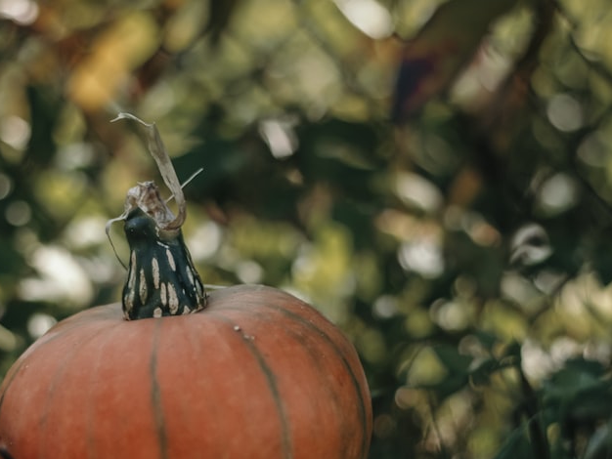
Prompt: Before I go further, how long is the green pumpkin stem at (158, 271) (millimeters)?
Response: About 61 mm.

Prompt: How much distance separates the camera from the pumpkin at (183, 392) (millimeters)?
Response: It's roughly 897 mm from the lens.

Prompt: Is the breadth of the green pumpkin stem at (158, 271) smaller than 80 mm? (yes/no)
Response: yes

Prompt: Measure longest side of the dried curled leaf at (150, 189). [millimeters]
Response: That's around 65 mm.

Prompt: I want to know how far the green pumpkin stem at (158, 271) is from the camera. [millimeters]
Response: About 960 mm.

